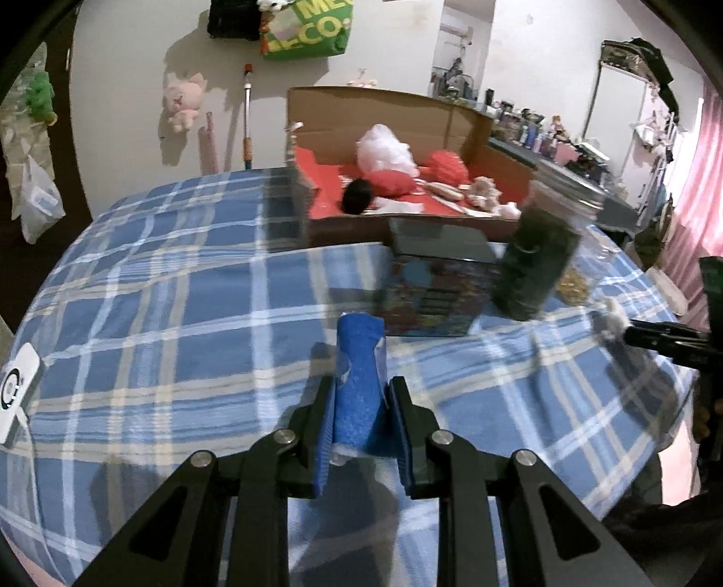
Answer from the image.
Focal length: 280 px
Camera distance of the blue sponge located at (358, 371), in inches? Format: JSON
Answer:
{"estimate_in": 4.6}
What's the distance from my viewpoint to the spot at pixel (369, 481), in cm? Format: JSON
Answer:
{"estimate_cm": 11.0}
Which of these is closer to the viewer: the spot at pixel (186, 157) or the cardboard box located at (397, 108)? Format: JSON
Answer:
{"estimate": "cardboard box located at (397, 108)"}
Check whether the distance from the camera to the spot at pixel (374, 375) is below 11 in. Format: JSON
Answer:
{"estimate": true}
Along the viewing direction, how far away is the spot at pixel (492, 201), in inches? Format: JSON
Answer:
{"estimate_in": 13.9}
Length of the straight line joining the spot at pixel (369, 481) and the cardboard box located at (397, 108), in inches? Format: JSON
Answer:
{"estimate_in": 19.3}
